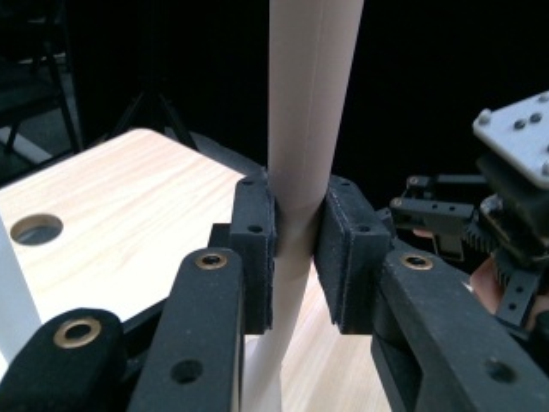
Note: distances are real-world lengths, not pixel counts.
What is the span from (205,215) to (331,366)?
23.2cm

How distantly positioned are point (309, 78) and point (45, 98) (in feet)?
3.958

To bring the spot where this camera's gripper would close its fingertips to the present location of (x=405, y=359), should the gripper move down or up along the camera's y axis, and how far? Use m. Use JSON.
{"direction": "down", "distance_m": 0.028}

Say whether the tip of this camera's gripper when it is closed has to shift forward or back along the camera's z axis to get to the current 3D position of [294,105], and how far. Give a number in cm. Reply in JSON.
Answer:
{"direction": "back", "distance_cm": 3.3}

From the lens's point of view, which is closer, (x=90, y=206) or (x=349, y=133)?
(x=90, y=206)

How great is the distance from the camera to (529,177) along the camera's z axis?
0.525 feet

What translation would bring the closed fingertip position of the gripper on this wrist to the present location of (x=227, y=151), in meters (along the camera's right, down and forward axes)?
(-0.216, -0.240, 1.526)

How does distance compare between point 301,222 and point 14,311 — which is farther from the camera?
point 14,311

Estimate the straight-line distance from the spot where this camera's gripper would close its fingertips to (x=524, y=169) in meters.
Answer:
0.112

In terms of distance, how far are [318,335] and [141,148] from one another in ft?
1.225

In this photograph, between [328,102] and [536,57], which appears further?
[536,57]

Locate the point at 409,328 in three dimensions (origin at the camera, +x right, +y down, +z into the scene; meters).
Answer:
(0.023, 0.021, 0.063)

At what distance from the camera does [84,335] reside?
0.060 m

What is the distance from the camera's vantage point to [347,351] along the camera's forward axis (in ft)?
1.178

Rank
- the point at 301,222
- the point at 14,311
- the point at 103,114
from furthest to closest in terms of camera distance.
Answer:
the point at 103,114 > the point at 14,311 > the point at 301,222

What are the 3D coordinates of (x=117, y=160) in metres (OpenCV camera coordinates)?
(-0.221, -0.064, 0.519)

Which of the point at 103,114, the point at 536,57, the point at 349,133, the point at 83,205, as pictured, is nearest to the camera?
the point at 83,205

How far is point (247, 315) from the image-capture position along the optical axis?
8.5 centimetres

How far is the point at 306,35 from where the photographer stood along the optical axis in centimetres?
6.9

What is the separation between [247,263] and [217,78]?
1.477m

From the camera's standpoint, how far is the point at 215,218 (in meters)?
0.466

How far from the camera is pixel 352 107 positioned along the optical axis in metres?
1.219

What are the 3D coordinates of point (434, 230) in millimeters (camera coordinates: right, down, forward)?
(100, 16, 234)

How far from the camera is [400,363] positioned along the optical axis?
0.072m

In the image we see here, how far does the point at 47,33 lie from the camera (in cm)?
110.7

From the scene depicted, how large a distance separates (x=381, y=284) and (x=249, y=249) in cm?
2.9
